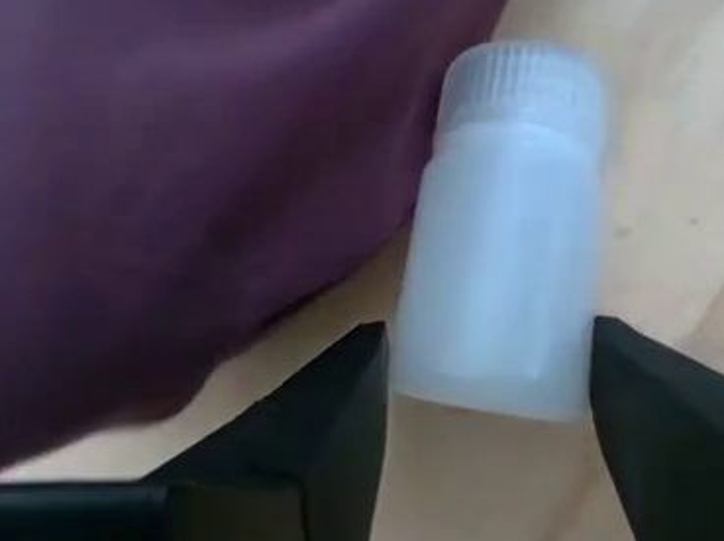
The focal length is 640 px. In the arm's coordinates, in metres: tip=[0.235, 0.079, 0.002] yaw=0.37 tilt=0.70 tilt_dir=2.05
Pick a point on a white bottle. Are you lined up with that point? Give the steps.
White bottle: at (497, 234)
Where the gripper would land if lowered straight down: (487, 340)
Gap right in the picture: about 0.002 m
Gap up in the picture: about 0.015 m
Picture right, in the arm's axes = (cos(yaw), sin(yaw)) = (cos(0.37), sin(0.37)) = (0.932, 0.362)
Picture up, in the arm's axes = (-sin(yaw), cos(yaw)) = (-0.362, 0.932)
Move = gap right * picture right + gap up * picture up = 0.002 * (0.932, 0.362) + 0.015 * (-0.362, 0.932) = (-0.004, 0.015) m
Target = tip + move = (0.235, 0.079) + (-0.004, 0.015) = (0.231, 0.094) m
Length of the move = sqrt((-0.004)^2 + 0.015^2) = 0.016 m
Lined up (within 0.02 m)? 0.016 < 0.02, so yes
